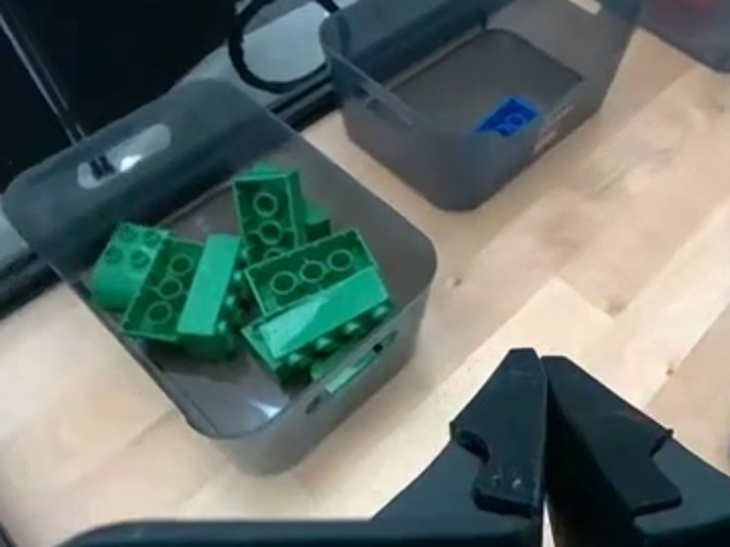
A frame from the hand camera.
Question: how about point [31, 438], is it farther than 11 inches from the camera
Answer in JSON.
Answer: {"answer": true}

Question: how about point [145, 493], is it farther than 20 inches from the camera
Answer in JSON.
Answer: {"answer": false}

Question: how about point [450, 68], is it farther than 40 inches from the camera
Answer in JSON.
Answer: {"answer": false}

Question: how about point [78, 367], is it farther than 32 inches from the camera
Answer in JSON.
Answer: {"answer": false}

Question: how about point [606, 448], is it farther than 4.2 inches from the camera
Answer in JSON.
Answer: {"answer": false}

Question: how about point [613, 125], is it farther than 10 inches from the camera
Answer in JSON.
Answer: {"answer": true}

